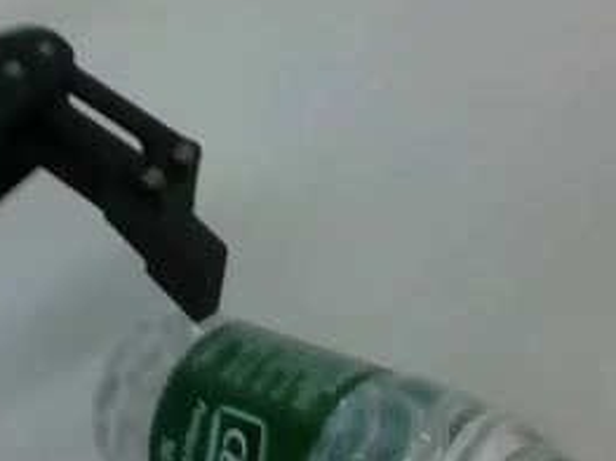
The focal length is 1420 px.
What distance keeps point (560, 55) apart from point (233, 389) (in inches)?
8.58

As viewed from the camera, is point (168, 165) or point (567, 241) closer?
point (168, 165)

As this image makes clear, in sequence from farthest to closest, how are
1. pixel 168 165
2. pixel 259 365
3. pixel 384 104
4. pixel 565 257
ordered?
1. pixel 384 104
2. pixel 565 257
3. pixel 259 365
4. pixel 168 165

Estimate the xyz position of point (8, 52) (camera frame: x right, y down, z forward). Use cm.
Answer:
(-6.7, -4.0, 31.3)

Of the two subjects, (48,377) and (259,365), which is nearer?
(259,365)

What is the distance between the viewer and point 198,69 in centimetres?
60.5

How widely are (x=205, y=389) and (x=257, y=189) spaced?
0.159 meters

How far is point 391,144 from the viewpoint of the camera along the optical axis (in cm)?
52.8

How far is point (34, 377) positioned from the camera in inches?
19.54

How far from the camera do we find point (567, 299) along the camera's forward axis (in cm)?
44.7

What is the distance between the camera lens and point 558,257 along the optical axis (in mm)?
461

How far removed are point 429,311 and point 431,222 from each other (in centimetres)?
4.2

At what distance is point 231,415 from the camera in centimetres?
37.8

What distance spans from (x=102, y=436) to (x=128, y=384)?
0.019 meters

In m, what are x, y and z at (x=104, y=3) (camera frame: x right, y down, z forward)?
(-0.096, -0.108, 0.670)

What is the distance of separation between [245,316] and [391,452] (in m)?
0.139

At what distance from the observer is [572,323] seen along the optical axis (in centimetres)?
43.9

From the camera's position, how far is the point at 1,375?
503 millimetres

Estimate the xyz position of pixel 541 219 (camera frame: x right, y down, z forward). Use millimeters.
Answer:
(76, -3, 475)

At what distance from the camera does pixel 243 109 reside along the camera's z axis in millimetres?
573

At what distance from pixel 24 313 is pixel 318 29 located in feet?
0.575

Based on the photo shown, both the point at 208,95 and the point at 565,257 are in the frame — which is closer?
the point at 565,257

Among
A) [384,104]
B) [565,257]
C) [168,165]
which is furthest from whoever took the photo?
[384,104]
